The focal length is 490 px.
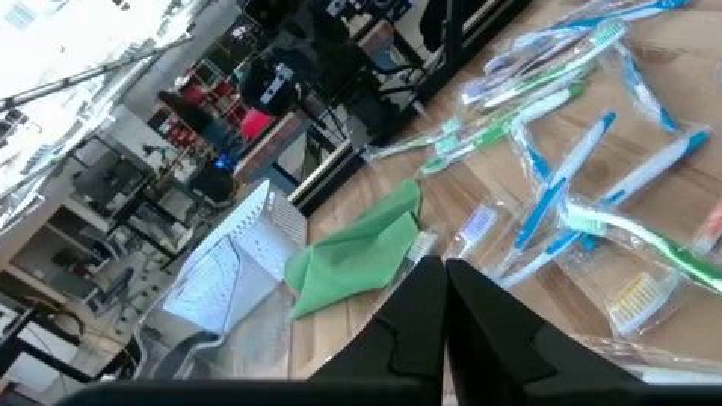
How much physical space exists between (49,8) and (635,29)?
17.472ft

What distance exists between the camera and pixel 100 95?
487.0cm

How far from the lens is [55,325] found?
4.730 m

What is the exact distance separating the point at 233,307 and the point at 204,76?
4829 mm

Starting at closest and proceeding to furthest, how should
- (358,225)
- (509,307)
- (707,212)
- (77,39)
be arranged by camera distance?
1. (509,307)
2. (707,212)
3. (358,225)
4. (77,39)

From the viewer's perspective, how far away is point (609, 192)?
0.991 feet

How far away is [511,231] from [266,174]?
164.3 centimetres

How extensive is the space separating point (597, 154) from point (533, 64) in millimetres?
209

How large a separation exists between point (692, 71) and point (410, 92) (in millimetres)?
450

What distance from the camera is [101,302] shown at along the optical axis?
16.478ft

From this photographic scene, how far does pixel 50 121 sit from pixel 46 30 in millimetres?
806

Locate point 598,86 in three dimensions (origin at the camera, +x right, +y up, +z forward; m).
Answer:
(0.208, 0.102, 0.410)

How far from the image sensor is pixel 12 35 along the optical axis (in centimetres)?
448.4

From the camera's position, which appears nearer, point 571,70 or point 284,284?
point 571,70

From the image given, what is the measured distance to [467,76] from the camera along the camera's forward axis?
2.238 feet

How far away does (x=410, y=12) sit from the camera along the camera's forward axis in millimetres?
1949

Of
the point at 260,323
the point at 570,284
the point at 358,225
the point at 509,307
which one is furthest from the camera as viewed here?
the point at 260,323

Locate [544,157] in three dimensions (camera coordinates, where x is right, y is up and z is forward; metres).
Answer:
(0.156, 0.038, 0.402)

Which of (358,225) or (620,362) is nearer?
(620,362)

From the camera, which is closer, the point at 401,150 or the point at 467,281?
the point at 467,281

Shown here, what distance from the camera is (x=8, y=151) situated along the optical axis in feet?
15.340

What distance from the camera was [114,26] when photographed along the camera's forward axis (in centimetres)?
474.2

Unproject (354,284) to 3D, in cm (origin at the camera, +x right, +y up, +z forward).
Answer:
(-0.6, -7.9, 47.4)
